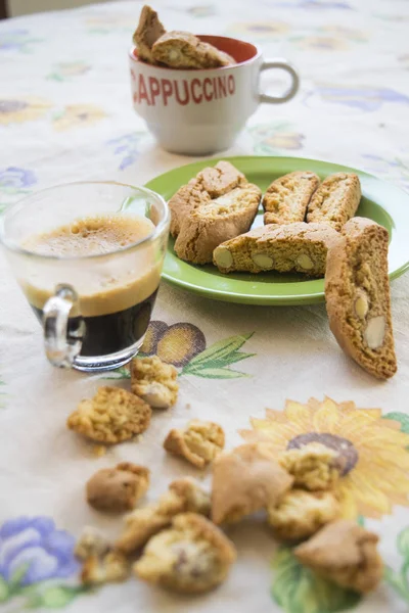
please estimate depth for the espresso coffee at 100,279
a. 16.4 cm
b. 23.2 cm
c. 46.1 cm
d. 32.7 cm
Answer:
c
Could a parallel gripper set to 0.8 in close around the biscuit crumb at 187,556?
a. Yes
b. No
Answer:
b
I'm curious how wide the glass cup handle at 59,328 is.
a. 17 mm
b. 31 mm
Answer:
a
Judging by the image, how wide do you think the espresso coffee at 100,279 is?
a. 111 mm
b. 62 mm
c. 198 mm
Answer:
b
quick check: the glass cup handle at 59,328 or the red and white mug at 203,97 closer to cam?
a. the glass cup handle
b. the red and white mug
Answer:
a
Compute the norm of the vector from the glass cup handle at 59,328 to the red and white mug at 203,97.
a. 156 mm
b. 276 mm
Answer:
b
